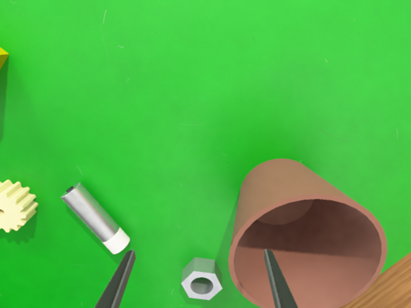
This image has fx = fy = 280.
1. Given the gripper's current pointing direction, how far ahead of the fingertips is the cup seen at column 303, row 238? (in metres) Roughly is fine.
0.08 metres ahead.
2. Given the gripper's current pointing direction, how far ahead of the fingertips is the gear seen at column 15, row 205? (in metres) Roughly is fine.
0.09 metres ahead.
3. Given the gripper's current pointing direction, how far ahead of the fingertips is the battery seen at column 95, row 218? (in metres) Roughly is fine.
0.09 metres ahead.
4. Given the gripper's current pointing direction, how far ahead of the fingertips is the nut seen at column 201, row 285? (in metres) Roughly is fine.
0.10 metres ahead.
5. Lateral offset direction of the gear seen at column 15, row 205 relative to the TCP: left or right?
It's left for the gear seen at column 15, row 205.
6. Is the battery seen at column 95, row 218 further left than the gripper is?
yep
